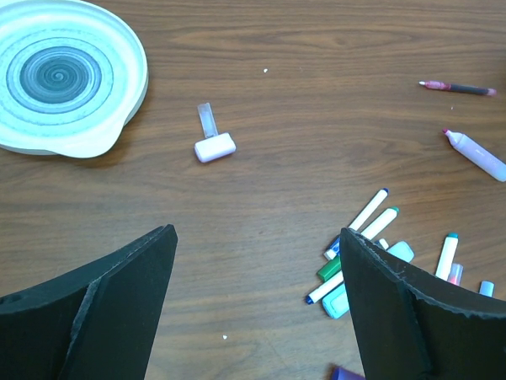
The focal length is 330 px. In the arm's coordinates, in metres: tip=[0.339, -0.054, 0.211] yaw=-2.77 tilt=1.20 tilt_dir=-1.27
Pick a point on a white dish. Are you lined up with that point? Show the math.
White dish: pixel (73, 64)
Spot straight below the gripper: (231, 272)
Gap right in the image ≈ -0.183 m
Gap up in the image ≈ 0.216 m
Image right, in the arm's axes = (cos(yaw), sin(yaw)) = (cos(-2.77), sin(-2.77)) = (-0.932, -0.363)
Image up, in the arm's axes = (-sin(yaw), cos(yaw)) = (0.363, -0.932)
Move = gap right × image right + gap up × image up = -0.183 × (-0.932, -0.363) + 0.216 × (0.363, -0.932) = (0.249, -0.135) m
Goal = tip + move = (0.339, -0.054) + (0.249, -0.135) = (0.588, -0.189) m
Distance to move = √(0.249² + (-0.135)²) = 0.283 m
Lined up (within 0.02 m)? 0.283 ≥ 0.02, so no
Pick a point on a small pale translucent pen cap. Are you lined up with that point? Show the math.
Small pale translucent pen cap: pixel (455, 275)
Spot straight below the gripper: (231, 272)
Gap right in the image ≈ 0.252 m
Gap up in the image ≈ -0.001 m
Image right, in the arm's axes = (cos(yaw), sin(yaw)) = (cos(-2.77), sin(-2.77)) = (-0.932, -0.363)
Image up, in the arm's axes = (-sin(yaw), cos(yaw)) = (0.363, -0.932)
Move = gap right × image right + gap up × image up = 0.252 × (-0.932, -0.363) + (-0.001) × (0.363, -0.932) = (-0.235, -0.091) m
Goal = tip + move = (0.339, -0.054) + (-0.235, -0.091) = (0.104, -0.145) m
Distance to move = √((-0.235)² + (-0.091)²) = 0.252 m
Lined up (within 0.02 m)? 0.252 ≥ 0.02, so no
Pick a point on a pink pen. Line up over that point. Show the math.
Pink pen: pixel (459, 140)
Spot straight below the gripper: (231, 272)
Gap right in the image ≈ 0.287 m
Gap up in the image ≈ 0.167 m
Image right, in the arm's axes = (cos(yaw), sin(yaw)) = (cos(-2.77), sin(-2.77)) = (-0.932, -0.363)
Image up, in the arm's axes = (-sin(yaw), cos(yaw)) = (0.363, -0.932)
Move = gap right × image right + gap up × image up = 0.287 × (-0.932, -0.363) + 0.167 × (0.363, -0.932) = (-0.207, -0.260) m
Goal = tip + move = (0.339, -0.054) + (-0.207, -0.260) = (0.132, -0.314) m
Distance to move = √((-0.207)² + (-0.260)²) = 0.332 m
Lined up to begin with (within 0.02 m)? 0.332 ≥ 0.02, so no
